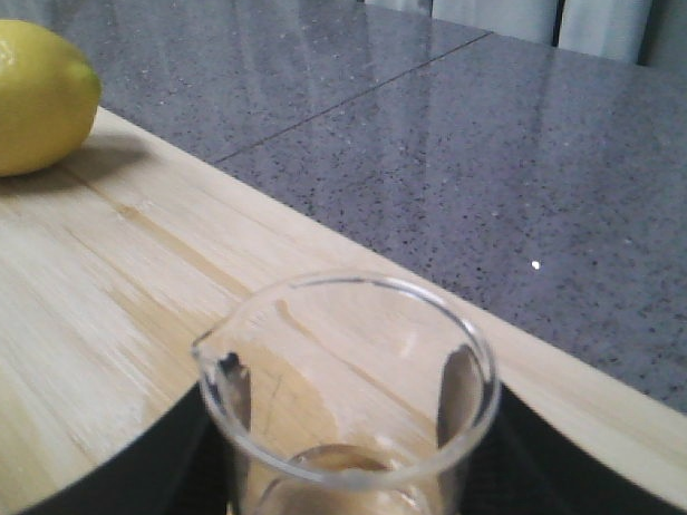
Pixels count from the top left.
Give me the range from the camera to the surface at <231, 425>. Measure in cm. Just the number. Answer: 8.6
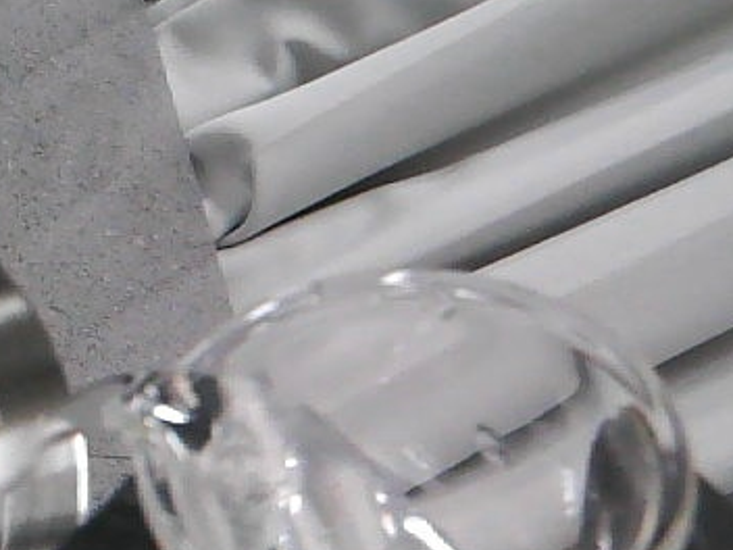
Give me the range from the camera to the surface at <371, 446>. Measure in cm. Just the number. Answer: 12.3
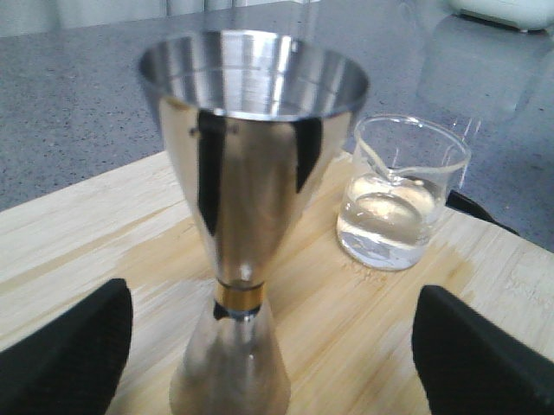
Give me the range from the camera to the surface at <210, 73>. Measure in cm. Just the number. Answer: 10.7
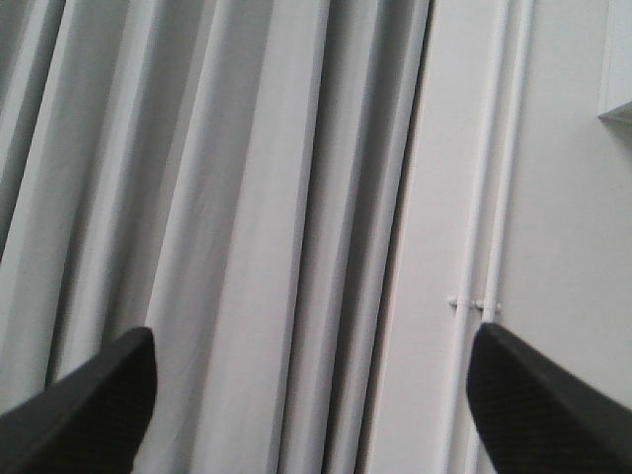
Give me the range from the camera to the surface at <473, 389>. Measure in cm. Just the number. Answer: 11.5
